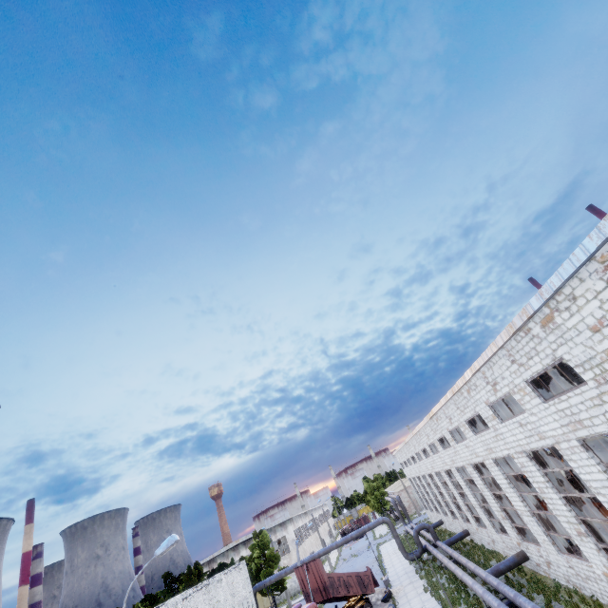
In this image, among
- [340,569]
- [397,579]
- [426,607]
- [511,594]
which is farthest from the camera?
[340,569]

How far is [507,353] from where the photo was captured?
1331cm

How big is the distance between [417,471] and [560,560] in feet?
92.9

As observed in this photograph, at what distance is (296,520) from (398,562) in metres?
27.8

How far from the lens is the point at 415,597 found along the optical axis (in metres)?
26.0

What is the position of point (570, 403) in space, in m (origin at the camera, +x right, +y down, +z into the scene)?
(9.80, 3.65, 11.18)

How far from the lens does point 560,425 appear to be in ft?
40.0

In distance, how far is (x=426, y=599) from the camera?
24500mm

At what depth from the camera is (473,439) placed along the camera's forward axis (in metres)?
20.6

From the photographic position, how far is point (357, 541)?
232 feet

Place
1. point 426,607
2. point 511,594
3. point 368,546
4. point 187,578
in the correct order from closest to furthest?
point 511,594 < point 426,607 < point 187,578 < point 368,546

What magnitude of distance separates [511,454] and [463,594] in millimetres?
14074

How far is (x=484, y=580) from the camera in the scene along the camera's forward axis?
787 inches

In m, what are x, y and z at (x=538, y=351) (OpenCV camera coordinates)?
(8.92, 1.83, 11.58)

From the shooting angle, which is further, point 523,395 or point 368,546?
point 368,546

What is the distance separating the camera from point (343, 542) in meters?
34.1

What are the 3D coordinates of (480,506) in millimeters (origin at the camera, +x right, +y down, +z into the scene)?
(14637, 16846, 25250)

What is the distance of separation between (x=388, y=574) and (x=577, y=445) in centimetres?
3557

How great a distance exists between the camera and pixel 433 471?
34531mm

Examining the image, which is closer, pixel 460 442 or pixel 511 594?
pixel 511 594

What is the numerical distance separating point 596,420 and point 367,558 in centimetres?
5358

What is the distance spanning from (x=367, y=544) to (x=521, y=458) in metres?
59.3

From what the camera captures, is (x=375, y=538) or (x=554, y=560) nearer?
(x=554, y=560)
